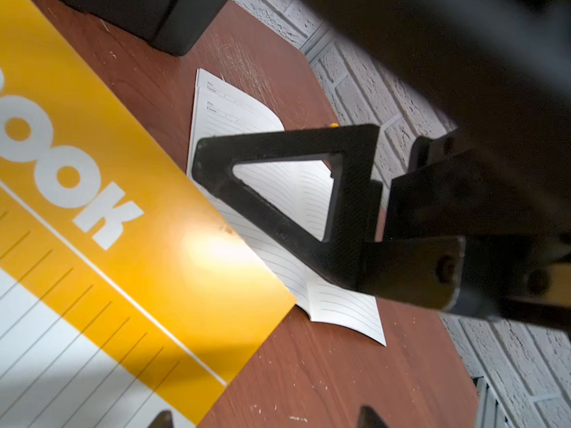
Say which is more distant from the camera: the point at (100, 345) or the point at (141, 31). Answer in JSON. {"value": "point at (141, 31)"}
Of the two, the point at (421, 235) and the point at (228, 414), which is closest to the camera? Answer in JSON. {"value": "point at (421, 235)"}
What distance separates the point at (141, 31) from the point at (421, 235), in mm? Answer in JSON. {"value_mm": 284}
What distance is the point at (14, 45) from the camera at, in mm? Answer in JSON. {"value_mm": 92}
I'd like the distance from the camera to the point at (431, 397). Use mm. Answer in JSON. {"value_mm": 379}
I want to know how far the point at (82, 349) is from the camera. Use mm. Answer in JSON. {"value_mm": 95}
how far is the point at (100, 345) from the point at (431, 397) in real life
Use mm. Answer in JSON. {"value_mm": 407}
